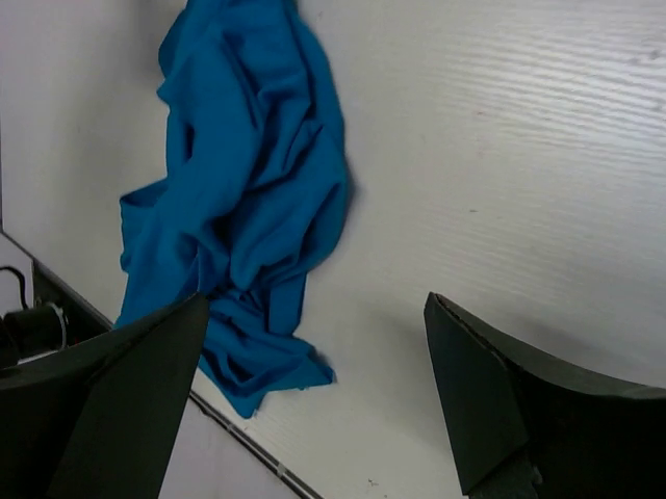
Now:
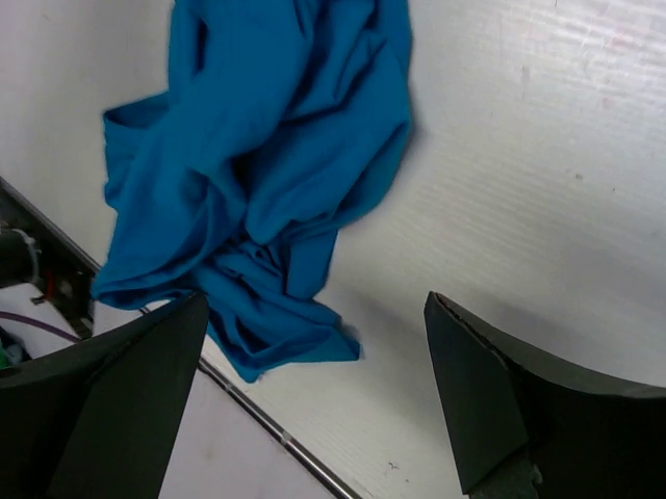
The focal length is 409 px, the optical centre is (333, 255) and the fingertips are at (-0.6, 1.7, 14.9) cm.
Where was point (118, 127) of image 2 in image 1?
[131, 207]
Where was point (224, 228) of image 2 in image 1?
[212, 276]
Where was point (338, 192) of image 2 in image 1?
[294, 240]
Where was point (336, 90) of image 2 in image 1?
[284, 164]
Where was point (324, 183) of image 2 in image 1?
[283, 234]
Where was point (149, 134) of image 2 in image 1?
[153, 210]
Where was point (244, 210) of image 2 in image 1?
[227, 262]
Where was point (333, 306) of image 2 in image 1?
[308, 339]
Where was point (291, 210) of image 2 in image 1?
[261, 257]
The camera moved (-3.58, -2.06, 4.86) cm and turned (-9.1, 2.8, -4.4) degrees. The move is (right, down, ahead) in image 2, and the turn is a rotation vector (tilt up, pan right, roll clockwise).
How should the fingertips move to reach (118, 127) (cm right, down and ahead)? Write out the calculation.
In image 1: (131, 207)
Lens distortion: small, but the parallax is too slight for a reliable depth
Depth ≈ 30.0 cm
Right of the camera ≈ -16.0 cm
Down from the camera ≈ -9.6 cm
Offset = (right, down, depth) − fingertips = (-16.0, -9.6, 30.0) − (-0.6, 1.7, 14.9) = (-15.4, -11.3, 15.1) cm
Is that point where the fingertips would close? no
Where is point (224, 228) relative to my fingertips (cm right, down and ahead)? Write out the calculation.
In image 1: (212, 276)
Lens distortion: small
With the camera's turn undone = (212, 276) rotated by (9.1, -2.8, 4.4) degrees = (190, 200)
Shift in x = 190 − 224 = -34 px
Pixels from centre = 190 − 333 = -143 px
Depth = (focal length × move right − pixels from centre × move ahead) ÷ shift = (409 × (-3.58) − (-143) × 4.86) ÷ (-34) = (-1464.22 − (-694.98)) ÷ (-34) = -769.24 ÷ (-34) = 22.6 cm
Right of the camera = (x − centre x) × depth ÷ focal length = (224 − 333) × 22.6 ÷ 409 = -6.0 cm
Down from the camera = (y − centre y) × depth ÷ focal length = (228 − 255) × 22.6 ÷ 409 = -1.5 cm
Offset = (right, down, depth) − fingertips = (-6.0, -1.5, 22.6) − (-0.6, 1.7, 14.9) = (-5.4, -3.2, 7.7) cm
Is that point where the fingertips would close? no
